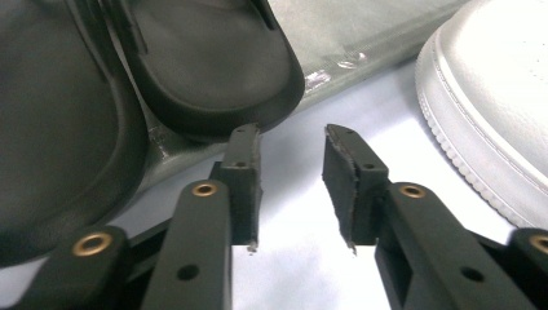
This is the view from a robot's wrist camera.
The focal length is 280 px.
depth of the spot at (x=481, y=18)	0.148 metres
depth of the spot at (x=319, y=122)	0.173 metres
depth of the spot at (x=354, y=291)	0.121 metres
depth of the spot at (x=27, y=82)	0.137 metres
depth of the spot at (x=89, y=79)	0.137 metres
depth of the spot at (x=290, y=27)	0.223 metres
